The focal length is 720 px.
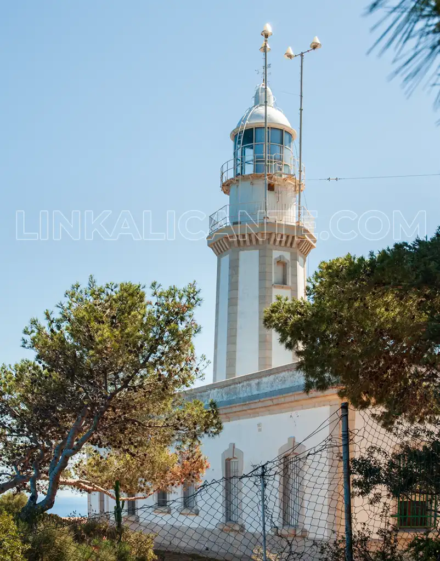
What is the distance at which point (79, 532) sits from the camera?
10.8m

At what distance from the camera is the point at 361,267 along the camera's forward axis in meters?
6.94

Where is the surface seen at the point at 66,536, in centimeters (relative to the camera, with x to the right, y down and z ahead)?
(-193, 321, 900)

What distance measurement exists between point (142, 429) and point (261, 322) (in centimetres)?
1011

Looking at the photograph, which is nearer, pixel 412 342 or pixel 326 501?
pixel 412 342

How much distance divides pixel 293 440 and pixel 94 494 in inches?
458

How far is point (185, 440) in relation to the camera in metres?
11.7

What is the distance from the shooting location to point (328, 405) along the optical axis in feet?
41.8

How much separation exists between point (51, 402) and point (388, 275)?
6535mm

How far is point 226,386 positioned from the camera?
17.1 m

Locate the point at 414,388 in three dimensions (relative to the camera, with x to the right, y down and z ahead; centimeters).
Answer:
(201, 111, 740)

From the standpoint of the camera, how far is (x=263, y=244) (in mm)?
22109

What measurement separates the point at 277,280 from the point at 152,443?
10880mm

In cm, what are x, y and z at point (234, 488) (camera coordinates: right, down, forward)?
(33, 467, 1605)

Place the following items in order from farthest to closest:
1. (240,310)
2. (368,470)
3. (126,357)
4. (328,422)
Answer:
(240,310)
(328,422)
(126,357)
(368,470)

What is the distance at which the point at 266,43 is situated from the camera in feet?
75.0

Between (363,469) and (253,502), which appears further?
(253,502)

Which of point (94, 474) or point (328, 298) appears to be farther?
point (94, 474)

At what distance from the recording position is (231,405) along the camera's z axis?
16.3 metres

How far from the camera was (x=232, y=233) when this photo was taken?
22.2 m

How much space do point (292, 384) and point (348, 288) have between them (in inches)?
282

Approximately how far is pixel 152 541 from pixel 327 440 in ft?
14.4

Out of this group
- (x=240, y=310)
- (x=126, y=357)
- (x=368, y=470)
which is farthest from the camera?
(x=240, y=310)
